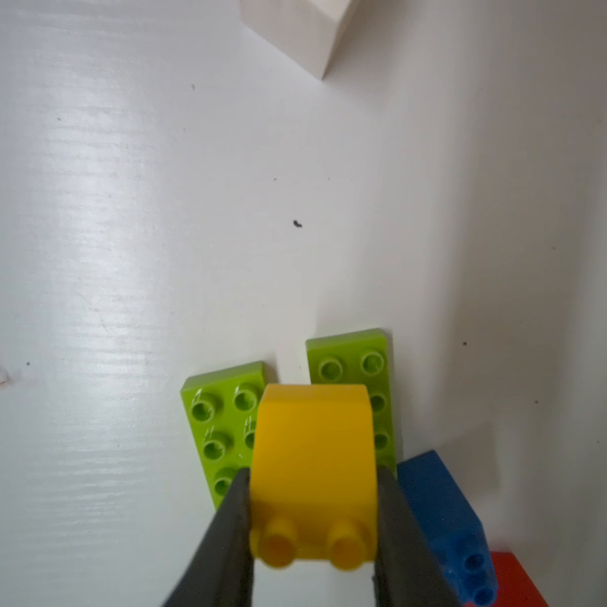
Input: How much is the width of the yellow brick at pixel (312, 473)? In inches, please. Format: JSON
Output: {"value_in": 1.2}
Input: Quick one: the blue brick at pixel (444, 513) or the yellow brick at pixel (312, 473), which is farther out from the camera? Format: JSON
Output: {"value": "blue brick"}
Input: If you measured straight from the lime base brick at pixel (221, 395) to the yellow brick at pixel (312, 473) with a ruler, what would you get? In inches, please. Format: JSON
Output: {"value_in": 2.2}
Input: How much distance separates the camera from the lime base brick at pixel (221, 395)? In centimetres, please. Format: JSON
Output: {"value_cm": 12.9}
